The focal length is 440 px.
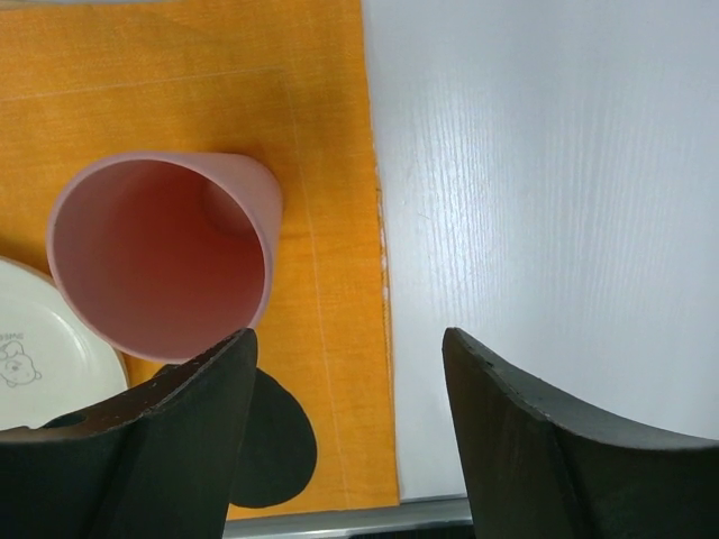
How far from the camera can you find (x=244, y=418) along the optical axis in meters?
0.130

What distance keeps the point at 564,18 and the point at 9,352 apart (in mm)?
440

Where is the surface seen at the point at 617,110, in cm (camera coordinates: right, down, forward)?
(16.0, -10.1, 27.1)

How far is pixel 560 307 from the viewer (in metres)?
0.322

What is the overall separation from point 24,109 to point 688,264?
451mm

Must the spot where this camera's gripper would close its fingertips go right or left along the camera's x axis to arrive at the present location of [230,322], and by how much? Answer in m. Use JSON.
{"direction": "left", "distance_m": 0.054}

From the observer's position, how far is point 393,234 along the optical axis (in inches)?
11.80

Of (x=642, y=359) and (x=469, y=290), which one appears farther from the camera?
(x=642, y=359)

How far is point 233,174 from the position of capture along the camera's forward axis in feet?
0.614

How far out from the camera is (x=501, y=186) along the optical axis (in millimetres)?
288

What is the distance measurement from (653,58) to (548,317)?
6.96 inches

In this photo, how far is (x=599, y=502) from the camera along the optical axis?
5.7 cm

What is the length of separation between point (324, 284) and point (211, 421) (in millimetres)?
212

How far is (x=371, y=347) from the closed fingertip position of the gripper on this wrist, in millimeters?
185

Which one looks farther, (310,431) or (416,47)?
(310,431)

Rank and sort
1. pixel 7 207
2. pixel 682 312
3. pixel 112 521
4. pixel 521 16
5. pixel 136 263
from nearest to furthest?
1. pixel 112 521
2. pixel 136 263
3. pixel 521 16
4. pixel 7 207
5. pixel 682 312

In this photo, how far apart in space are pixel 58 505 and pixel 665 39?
341mm

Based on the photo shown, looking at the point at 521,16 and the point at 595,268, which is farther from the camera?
the point at 595,268

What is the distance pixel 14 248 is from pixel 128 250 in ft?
0.494

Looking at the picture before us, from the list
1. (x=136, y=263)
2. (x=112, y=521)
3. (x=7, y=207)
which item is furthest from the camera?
(x=7, y=207)

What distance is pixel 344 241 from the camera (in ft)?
0.980

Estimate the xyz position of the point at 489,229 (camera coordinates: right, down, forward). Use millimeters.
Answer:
(88, -30, 299)

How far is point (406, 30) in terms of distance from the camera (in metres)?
0.253

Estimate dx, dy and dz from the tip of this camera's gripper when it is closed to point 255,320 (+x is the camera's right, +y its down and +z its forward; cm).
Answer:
(-3.9, -0.1, 3.0)

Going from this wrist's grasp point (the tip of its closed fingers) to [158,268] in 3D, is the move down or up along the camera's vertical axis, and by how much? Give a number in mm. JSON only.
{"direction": "up", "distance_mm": 22}

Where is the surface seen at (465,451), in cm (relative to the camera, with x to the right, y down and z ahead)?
(2.9, 4.9, 11.9)

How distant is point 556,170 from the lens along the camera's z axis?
0.284 metres
